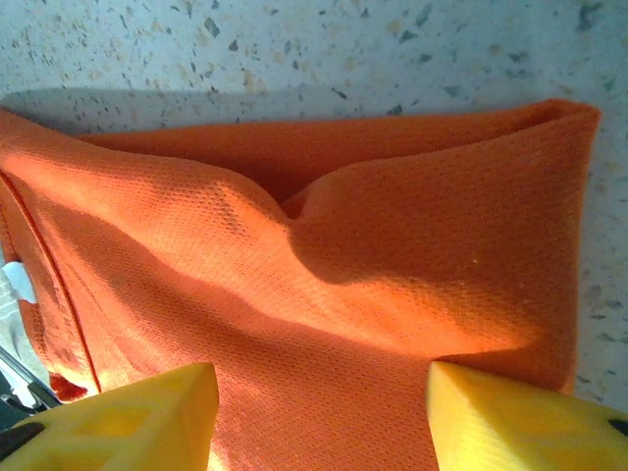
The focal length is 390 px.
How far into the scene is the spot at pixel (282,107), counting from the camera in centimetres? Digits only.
9.0

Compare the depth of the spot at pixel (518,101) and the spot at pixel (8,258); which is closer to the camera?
spot at pixel (518,101)

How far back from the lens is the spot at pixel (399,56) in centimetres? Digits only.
7.1

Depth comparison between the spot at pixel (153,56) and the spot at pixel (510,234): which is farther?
spot at pixel (153,56)

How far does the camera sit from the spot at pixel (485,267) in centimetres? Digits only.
6.9

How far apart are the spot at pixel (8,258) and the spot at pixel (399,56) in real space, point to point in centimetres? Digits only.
23.9

